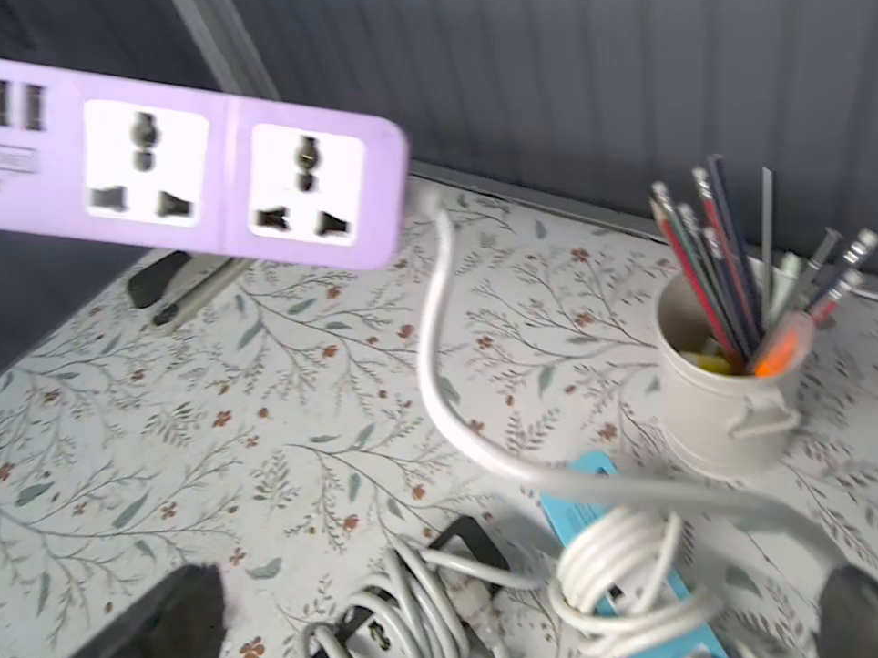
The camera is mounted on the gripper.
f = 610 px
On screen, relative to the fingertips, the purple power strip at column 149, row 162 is higher.
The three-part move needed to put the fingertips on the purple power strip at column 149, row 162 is 119 millimeters left, 26 millimeters up and 120 millimeters forward.
